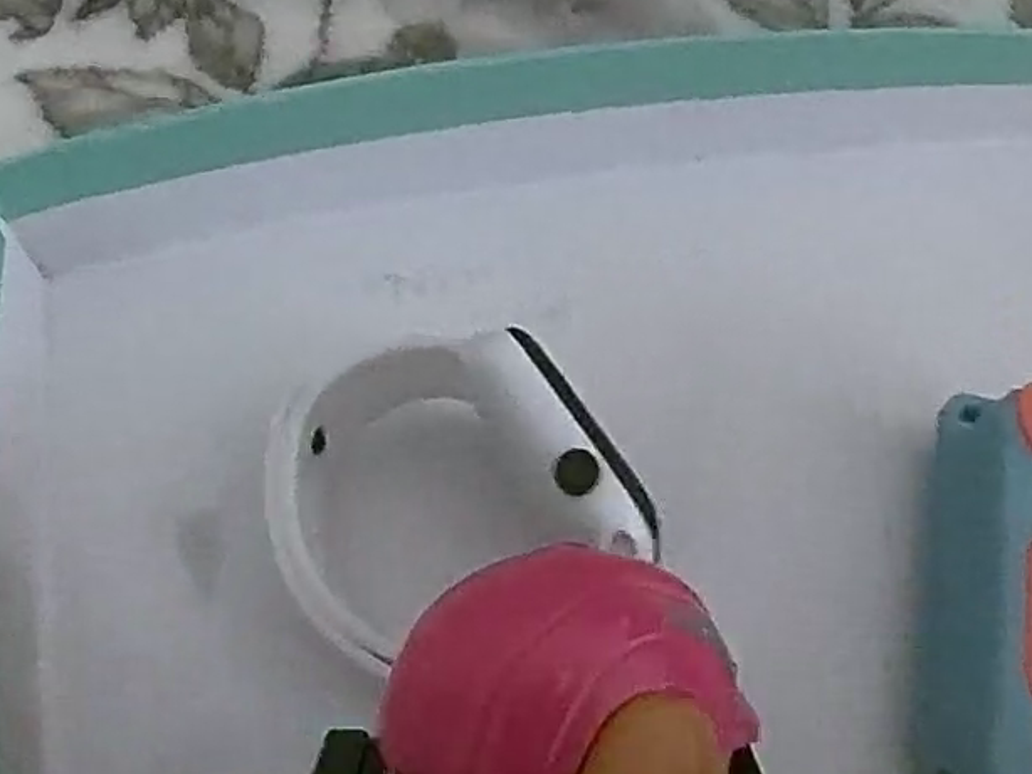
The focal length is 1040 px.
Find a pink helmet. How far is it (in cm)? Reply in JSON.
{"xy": [516, 665], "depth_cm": 9.9}
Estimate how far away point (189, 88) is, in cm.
19.9
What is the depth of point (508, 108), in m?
0.17
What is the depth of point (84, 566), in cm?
15.9
